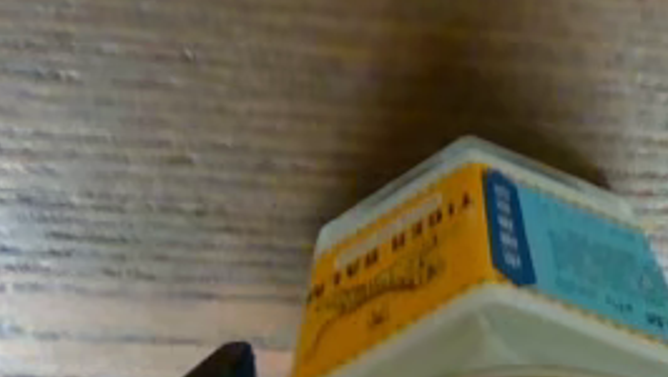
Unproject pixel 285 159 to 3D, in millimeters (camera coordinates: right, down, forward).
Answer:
(-6, -4, 104)

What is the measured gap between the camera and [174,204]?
10.8 centimetres

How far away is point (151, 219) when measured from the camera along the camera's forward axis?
11.0 cm

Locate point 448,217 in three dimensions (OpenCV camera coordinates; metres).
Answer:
(0.012, 0.003, 0.084)

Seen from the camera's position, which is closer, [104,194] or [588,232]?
[588,232]

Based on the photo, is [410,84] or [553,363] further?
[410,84]

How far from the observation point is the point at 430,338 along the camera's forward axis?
0.236ft

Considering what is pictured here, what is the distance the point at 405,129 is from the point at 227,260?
30mm

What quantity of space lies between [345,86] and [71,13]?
0.105 feet

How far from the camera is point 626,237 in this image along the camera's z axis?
0.295 feet

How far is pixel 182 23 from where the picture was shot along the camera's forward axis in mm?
97

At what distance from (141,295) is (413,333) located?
5.2 cm

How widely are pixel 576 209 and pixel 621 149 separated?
0.014 meters

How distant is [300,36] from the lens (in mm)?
96

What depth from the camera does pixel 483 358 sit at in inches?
2.71

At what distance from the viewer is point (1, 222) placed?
0.112 meters

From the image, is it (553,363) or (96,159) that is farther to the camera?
(96,159)

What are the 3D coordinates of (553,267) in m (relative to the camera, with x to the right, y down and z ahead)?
(0.021, 0.008, 0.078)

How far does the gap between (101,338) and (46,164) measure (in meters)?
0.026

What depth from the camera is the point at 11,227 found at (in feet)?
0.369

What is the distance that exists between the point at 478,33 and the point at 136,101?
42 millimetres
